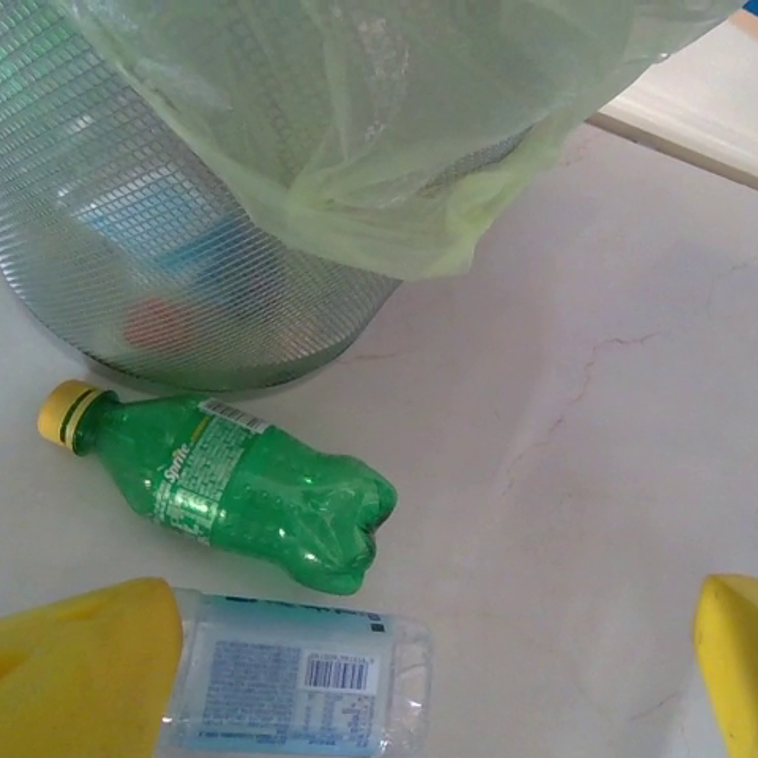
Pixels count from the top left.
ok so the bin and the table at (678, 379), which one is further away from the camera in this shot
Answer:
The table is more distant.
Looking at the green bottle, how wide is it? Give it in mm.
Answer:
Probably around 57 millimetres.
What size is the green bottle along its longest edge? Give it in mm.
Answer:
About 157 millimetres, I think.
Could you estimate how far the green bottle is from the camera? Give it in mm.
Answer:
Somewhere near 260 millimetres.
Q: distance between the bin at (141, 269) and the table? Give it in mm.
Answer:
Somewhere around 403 millimetres.
